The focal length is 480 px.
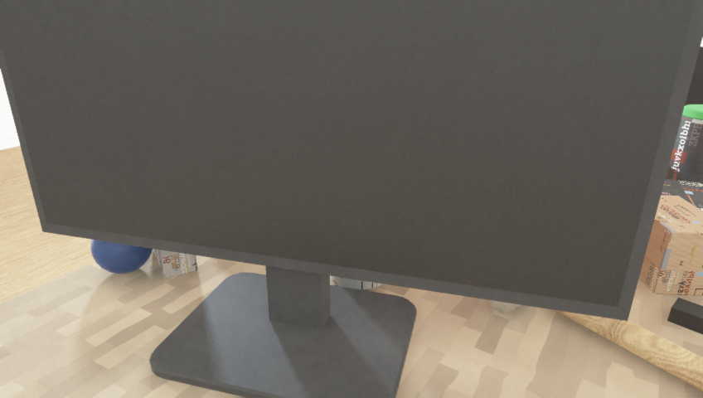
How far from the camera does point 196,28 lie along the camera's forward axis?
1.216ft

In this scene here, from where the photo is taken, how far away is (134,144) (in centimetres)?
42.6

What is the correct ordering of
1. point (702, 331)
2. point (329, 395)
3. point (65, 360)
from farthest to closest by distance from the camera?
point (702, 331) → point (65, 360) → point (329, 395)

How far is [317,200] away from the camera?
0.396m

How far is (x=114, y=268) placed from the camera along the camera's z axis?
542 millimetres

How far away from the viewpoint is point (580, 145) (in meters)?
0.326

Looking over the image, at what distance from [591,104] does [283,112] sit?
220mm

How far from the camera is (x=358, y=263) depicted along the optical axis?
40.7cm

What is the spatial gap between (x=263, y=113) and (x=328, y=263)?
5.46 inches

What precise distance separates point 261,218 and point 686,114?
2.515ft

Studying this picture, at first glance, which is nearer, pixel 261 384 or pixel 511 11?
pixel 511 11

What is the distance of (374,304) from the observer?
1.626ft

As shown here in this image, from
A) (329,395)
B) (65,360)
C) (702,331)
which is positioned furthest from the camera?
(702,331)

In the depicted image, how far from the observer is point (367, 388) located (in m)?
0.387

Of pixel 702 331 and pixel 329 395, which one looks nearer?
pixel 329 395

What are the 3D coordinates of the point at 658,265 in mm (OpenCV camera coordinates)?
(339, 74, 527)

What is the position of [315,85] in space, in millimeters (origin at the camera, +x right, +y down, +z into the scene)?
(-27, -86, 361)

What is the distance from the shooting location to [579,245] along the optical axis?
0.351 metres

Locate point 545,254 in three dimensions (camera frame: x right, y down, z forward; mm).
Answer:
(146, 42, 360)

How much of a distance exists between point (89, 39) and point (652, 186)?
447 mm

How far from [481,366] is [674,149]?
0.646m

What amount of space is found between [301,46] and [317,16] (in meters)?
0.024
